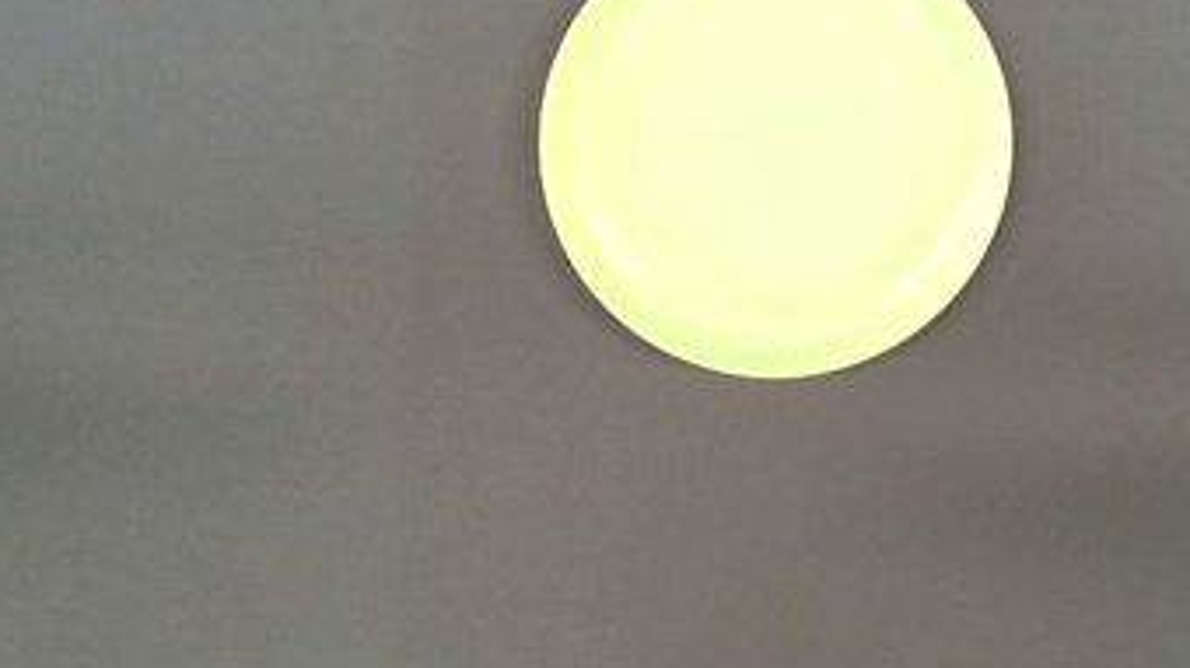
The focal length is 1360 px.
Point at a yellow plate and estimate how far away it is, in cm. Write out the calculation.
Pixel: (775, 131)
Endpoints: (540, 143), (1009, 143)
Size in pixels = 1009 - 540 = 469 px
Real size ≈ 18.6 cm
Distance from the camera = focal length · real size / size in pixels = 1360 · 18.6 / 469 = 53.9 cm
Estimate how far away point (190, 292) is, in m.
0.552
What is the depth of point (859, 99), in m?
0.541
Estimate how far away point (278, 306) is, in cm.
55.4
